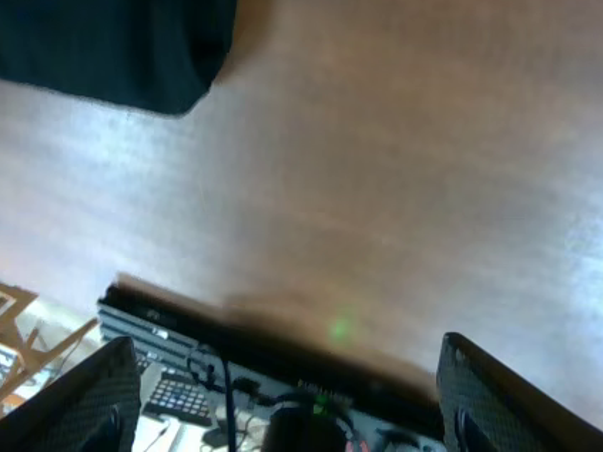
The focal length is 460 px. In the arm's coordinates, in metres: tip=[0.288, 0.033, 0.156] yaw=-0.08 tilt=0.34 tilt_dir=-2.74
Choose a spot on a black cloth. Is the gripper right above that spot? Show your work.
Black cloth: at (89, 17)
Going straight down, the gripper lands at: (393, 79)
Gap right in the picture ≈ -0.137 m
Gap up in the picture ≈ 0.029 m
Picture right, in the arm's axes = (cos(yaw), sin(yaw)) = (cos(-0.08), sin(-0.08)) = (0.997, -0.080)
Picture up, in the arm's axes = (-sin(yaw), cos(yaw)) = (0.080, 0.997)
Move = gap right * picture right + gap up * picture up = -0.137 * (0.997, -0.080) + 0.029 * (0.080, 0.997) = (-0.134, 0.040) m
Goal = tip + move = (0.288, 0.033) + (-0.134, 0.040) = (0.154, 0.073) m
Distance to move = sqrt((-0.134)^2 + 0.040^2) = 0.140 m
Lined up (within 0.02 m)? 0.140 >= 0.02, so no
